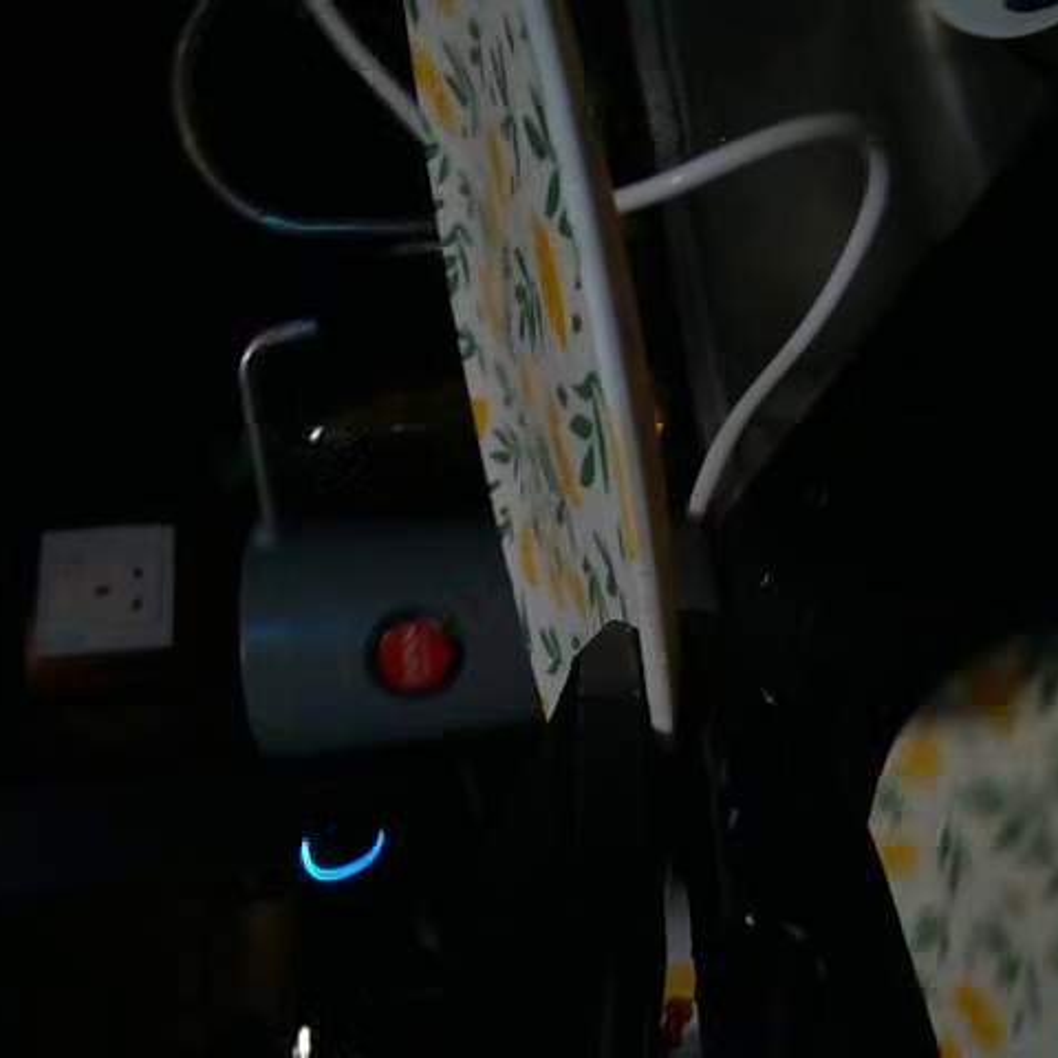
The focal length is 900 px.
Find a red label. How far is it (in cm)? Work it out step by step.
Location: (415, 651)
Edge pixels: (375, 654), (455, 654)
Size in pixels = 455 - 375 = 80 px
Physical size ≈ 3.8 cm
Distance from the camera = focal length * physical size / size in pixels = 900 * 3.8 / 80 = 42.8 cm
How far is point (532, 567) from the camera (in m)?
0.206
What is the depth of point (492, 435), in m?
0.218
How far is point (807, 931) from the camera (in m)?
0.065
